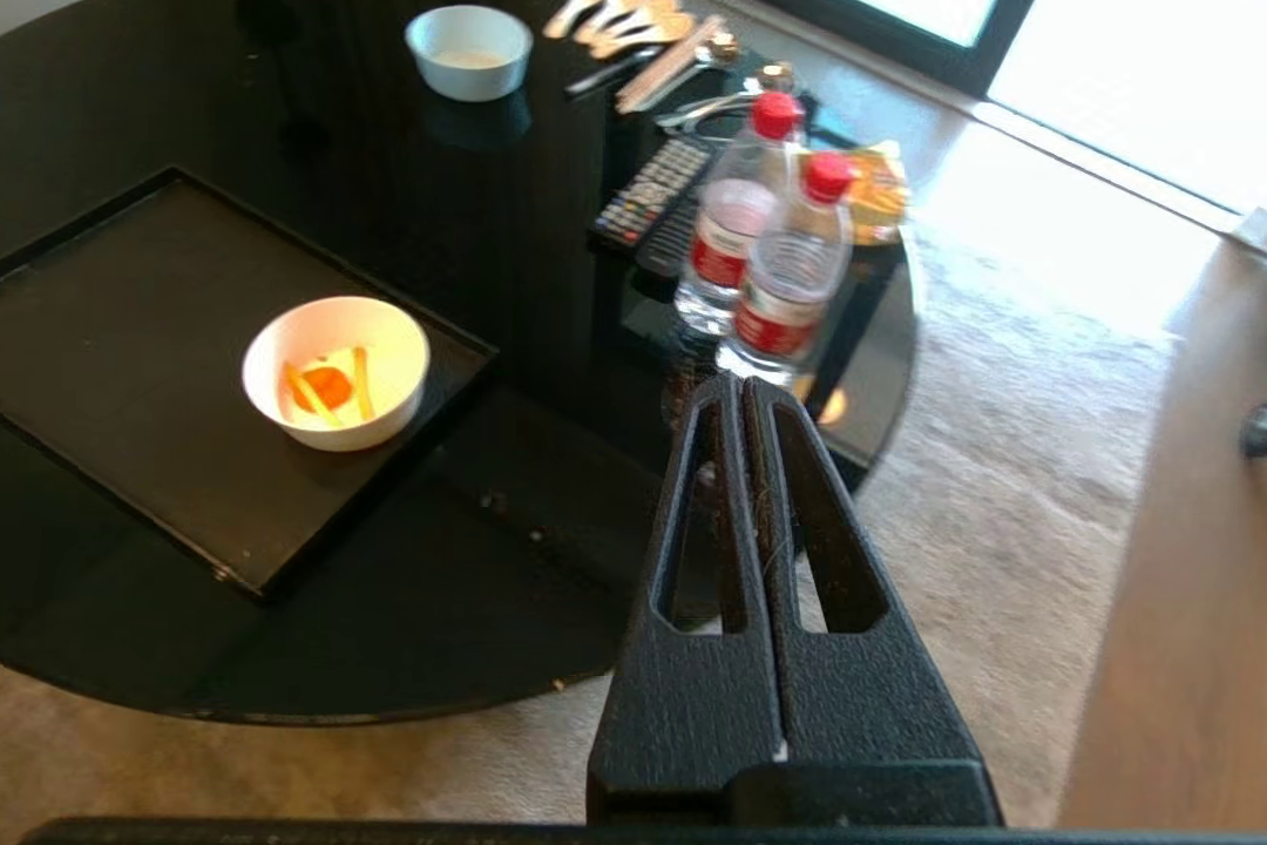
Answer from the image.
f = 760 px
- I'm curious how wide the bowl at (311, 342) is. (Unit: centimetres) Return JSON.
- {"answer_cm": 12.1}
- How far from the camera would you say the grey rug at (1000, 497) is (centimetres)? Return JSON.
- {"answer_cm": 114.7}
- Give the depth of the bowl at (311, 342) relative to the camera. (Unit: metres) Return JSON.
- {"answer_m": 0.561}
